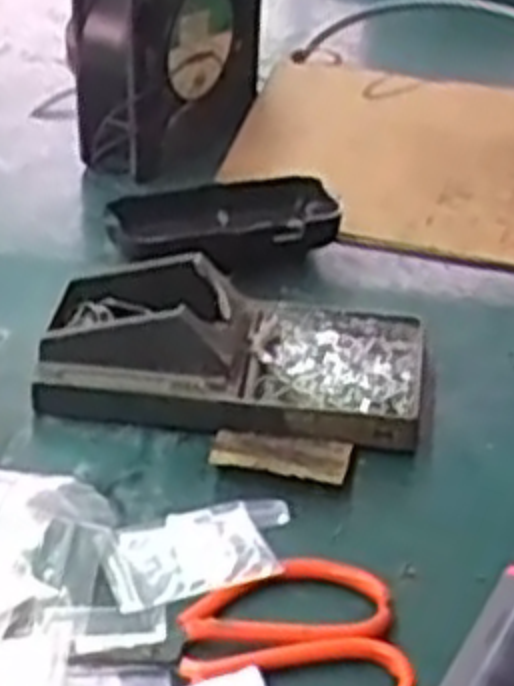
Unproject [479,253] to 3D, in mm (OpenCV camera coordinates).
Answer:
(109, -43, 658)

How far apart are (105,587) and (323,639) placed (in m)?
0.082

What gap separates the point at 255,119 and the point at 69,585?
35.2 centimetres

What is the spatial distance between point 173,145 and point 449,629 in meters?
0.353

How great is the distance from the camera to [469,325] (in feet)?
1.981

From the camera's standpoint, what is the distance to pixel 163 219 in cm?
63.6

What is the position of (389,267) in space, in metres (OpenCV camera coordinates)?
(0.064, -0.036, 0.647)

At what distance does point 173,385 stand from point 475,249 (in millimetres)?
200

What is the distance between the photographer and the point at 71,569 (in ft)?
1.524

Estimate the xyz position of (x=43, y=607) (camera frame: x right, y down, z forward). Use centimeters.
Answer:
(-7.5, 9.3, 44.5)

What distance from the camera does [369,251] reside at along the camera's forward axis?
2.147ft

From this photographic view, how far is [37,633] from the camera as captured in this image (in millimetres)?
433

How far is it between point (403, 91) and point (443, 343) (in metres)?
0.225

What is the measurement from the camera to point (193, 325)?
528 mm

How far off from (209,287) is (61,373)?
7.5 centimetres

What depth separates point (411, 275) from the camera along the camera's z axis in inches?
25.34

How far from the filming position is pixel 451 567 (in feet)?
1.564

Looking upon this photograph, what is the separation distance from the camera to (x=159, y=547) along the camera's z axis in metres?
0.472
